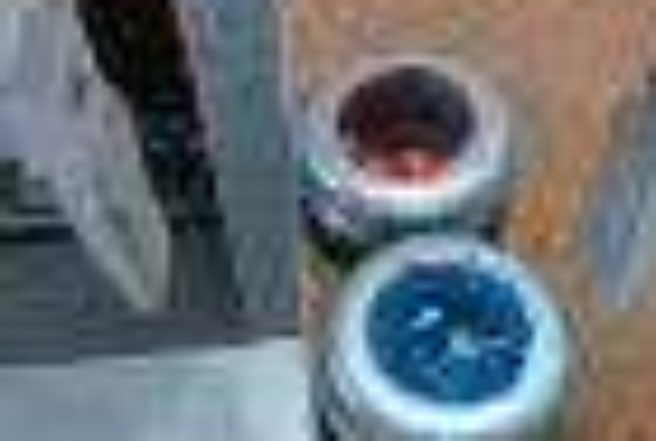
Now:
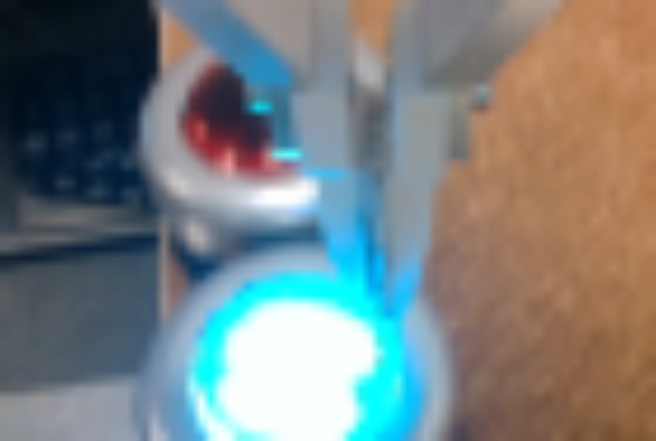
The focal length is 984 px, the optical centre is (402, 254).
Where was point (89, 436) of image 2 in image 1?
[130, 412]
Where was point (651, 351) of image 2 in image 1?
out of view
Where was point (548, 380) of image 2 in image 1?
[629, 348]
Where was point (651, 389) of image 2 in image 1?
out of view
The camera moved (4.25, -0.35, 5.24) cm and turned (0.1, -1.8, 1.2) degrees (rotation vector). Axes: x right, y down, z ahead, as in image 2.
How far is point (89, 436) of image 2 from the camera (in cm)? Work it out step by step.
Same point in image 1: (130, 412)
Lens distortion: small
With the camera's turn undone = (130, 412) rotated by (-0.1, 1.8, -1.2) degrees = (166, 418)
Parallax in x = 166 - 89 = 77 px
Pixels from centre = 166 - 402 = -236 px
Depth = (focal length * move right - pixels from centre * move ahead) / parallax = (984 * 4.25 - (-236) * 5.24) / 77 = (4182 - (-1236.64)) / 77 = 5418.64 / 77 = 70.4 cm
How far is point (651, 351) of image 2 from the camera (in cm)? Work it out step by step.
Same point in image 1: out of view, so can't triangulate
Depth by eye ≈ 24.8 cm
